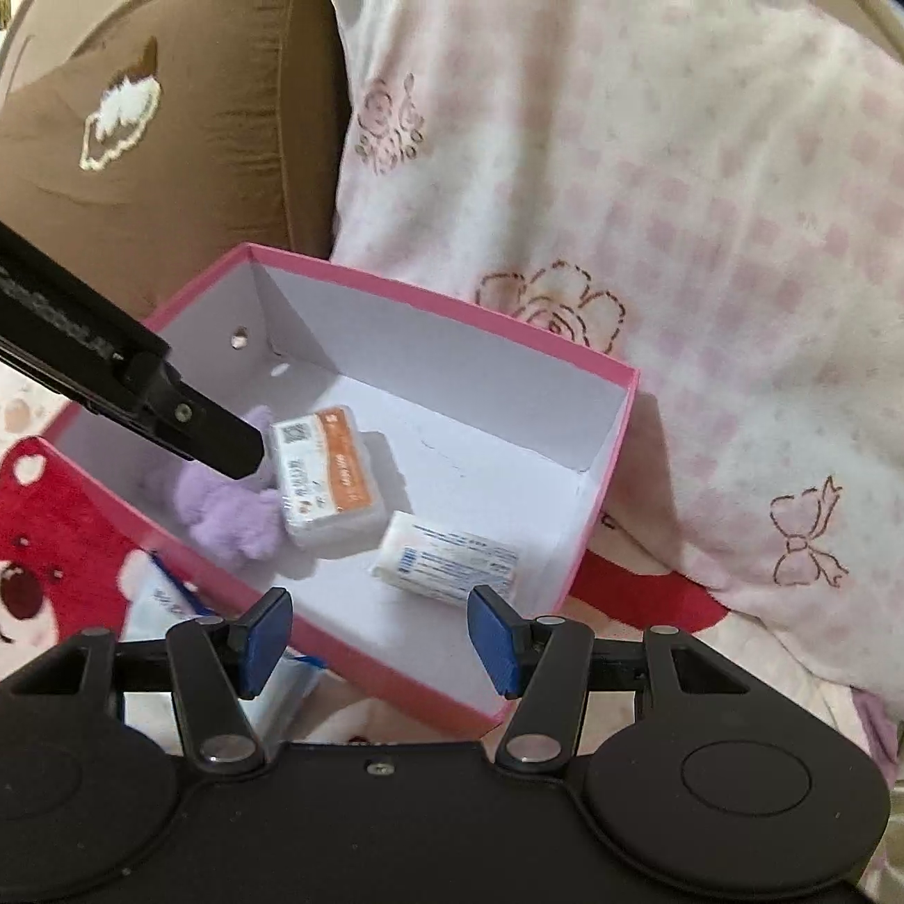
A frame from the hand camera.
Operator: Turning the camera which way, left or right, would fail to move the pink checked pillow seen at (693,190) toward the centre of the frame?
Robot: left
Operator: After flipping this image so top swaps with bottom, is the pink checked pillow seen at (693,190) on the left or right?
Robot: right
